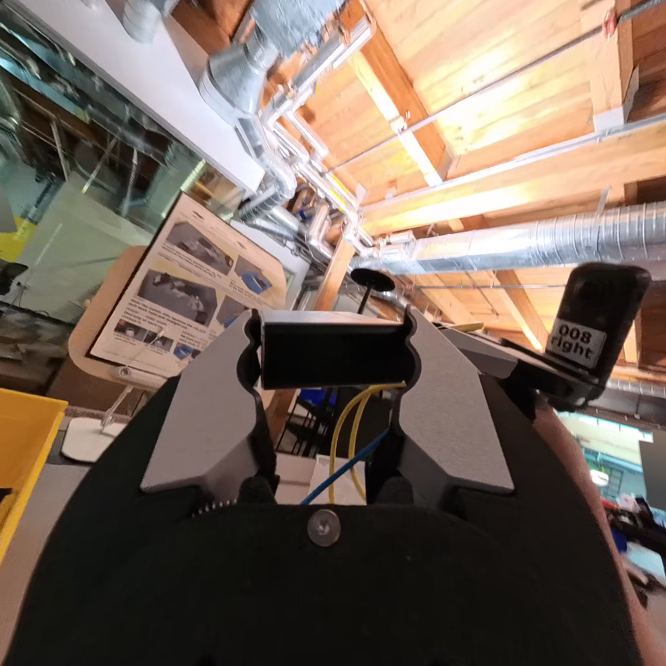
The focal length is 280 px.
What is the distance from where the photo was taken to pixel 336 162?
3.44m

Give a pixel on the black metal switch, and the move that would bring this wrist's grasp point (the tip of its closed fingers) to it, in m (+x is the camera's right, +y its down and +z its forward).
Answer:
(331,351), offset (0.000, 0.022, -0.035)

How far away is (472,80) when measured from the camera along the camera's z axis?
2.14 meters

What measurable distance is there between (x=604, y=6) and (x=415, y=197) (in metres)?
1.65

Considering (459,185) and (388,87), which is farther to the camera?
(459,185)

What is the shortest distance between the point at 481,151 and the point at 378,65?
1.19 metres

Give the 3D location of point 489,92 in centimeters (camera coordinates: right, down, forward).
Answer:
(121.5, -187.0, 216.8)

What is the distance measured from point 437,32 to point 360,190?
174.3 cm

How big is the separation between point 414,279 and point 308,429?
10.489ft

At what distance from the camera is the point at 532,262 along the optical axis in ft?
8.10

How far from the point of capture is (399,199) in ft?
10.10

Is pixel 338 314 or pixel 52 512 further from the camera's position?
pixel 52 512

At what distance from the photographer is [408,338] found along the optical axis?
10.8 centimetres

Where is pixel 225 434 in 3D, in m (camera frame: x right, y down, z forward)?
(-0.027, 0.026, 0.071)

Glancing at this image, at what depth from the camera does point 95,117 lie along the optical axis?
10.662 feet

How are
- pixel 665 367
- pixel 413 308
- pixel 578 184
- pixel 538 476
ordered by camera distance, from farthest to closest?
pixel 665 367 → pixel 578 184 → pixel 413 308 → pixel 538 476

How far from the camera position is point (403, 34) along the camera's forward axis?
2040mm

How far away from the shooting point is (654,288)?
336.6 cm
